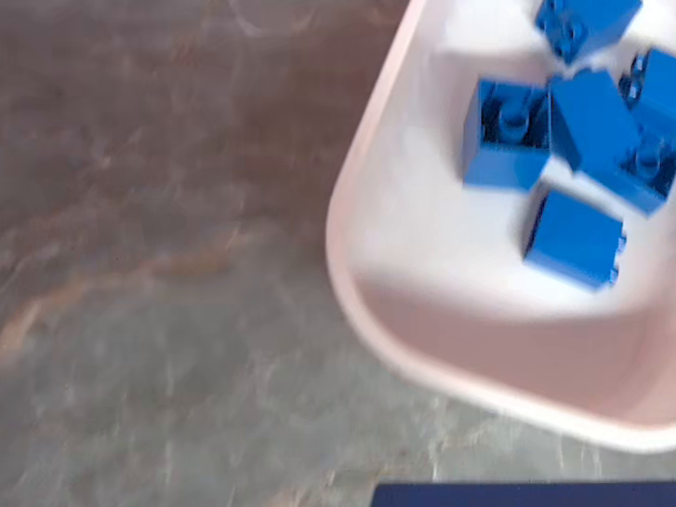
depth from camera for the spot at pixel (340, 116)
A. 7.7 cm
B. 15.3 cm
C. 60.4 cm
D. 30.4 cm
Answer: D. 30.4 cm
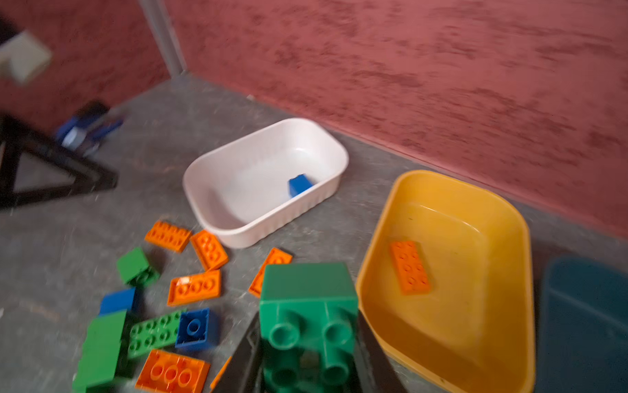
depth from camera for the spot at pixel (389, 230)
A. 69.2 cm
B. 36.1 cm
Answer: B. 36.1 cm
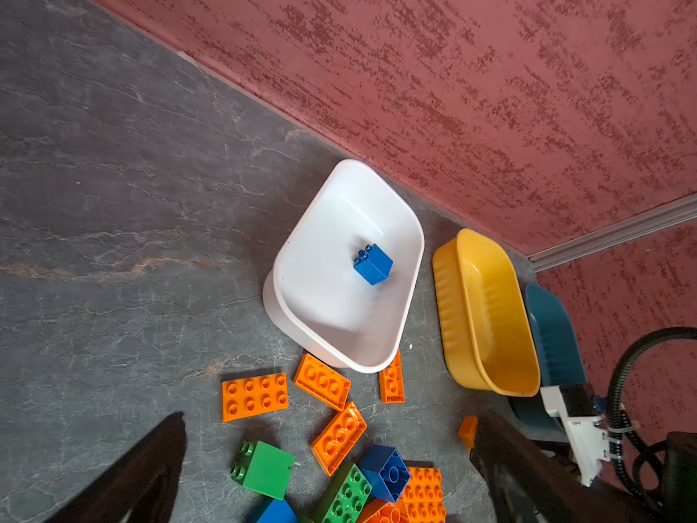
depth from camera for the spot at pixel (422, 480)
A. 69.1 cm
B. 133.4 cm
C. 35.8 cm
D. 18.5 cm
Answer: C. 35.8 cm
